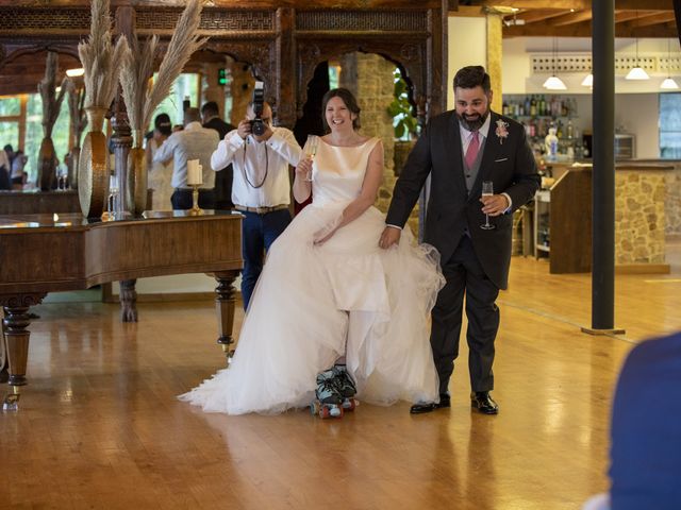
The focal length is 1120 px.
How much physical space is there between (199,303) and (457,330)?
4.59 metres

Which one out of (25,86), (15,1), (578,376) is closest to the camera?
(578,376)

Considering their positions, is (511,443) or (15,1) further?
(15,1)

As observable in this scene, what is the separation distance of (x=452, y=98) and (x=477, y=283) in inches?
209

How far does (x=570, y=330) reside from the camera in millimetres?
7906

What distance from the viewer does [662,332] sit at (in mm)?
8070

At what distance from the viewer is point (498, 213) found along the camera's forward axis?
4887 millimetres

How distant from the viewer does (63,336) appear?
25.7ft

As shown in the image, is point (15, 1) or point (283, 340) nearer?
point (283, 340)

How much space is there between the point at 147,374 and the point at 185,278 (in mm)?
3425

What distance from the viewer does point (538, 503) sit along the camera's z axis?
149 inches

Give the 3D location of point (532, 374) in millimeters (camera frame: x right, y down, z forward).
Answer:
(1079, 672, 6266)

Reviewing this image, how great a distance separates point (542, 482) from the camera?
4.04 m

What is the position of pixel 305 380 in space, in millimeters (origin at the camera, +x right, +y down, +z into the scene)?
(-160, 584, 5168)

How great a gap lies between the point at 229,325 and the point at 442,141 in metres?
2.10

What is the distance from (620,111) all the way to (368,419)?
15453mm

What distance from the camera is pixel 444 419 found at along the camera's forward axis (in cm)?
512

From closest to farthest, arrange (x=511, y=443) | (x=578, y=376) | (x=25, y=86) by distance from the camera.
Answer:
(x=511, y=443) → (x=578, y=376) → (x=25, y=86)

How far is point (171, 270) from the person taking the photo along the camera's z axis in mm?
5805

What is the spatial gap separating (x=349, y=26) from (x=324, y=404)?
174 inches

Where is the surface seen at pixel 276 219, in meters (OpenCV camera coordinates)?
(-0.39, -0.22, 6.82)

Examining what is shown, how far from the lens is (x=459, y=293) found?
5242 mm

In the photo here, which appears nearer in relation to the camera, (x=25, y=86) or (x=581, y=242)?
(x=581, y=242)
